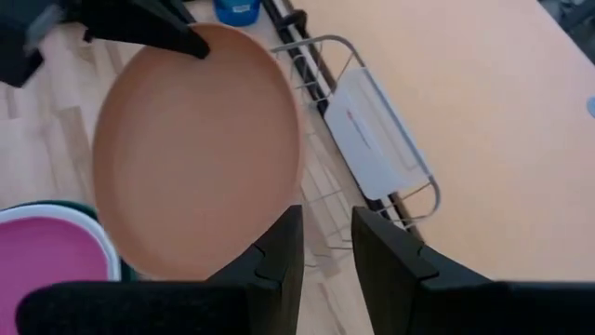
Where along the depth axis is the spot at pixel column 27, row 289, counting from the camera?
Answer:
15 in
Determine whether the spot at pixel column 7, row 166 is positioned farther from the camera than the spot at pixel column 99, row 201.
Answer:
yep
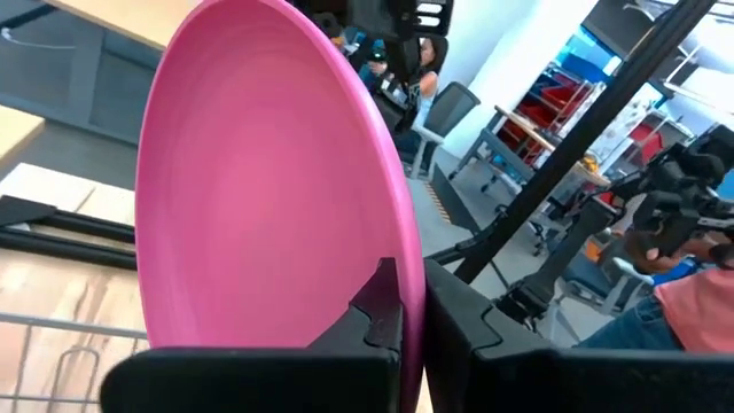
Where along the depth axis is the spot at pixel column 466, row 55, counting from the camera?
Answer:
163 in
Determine whether the spot at pixel column 96, row 314 is positioned farther from the camera than the spot at pixel column 174, row 153.
Answer:
yep
